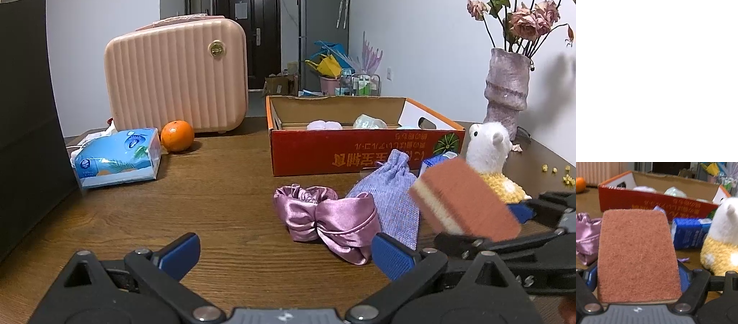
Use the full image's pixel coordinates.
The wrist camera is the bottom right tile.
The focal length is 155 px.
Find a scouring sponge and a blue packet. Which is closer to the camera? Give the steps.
Scouring sponge: pixel (638, 255), depth ≈ 12.1 cm
Blue packet: pixel (690, 234), depth ≈ 24.7 cm
Comparison: 12.1 < 24.7
Answer: scouring sponge
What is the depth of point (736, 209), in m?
0.162
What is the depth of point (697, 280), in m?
0.081
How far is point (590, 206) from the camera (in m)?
0.416
